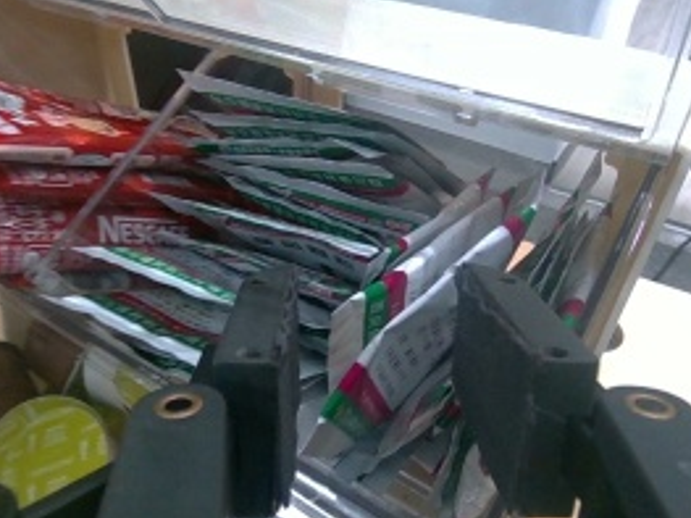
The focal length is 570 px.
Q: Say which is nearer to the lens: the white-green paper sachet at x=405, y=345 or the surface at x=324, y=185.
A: the white-green paper sachet at x=405, y=345
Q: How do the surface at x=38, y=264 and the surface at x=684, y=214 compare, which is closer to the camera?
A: the surface at x=38, y=264
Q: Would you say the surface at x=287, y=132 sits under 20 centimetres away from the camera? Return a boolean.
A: true
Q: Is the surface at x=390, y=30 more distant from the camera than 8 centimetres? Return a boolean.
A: true
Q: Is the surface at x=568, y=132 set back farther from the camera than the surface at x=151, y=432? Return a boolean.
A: true
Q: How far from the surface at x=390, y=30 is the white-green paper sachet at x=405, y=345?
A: 9.8 centimetres
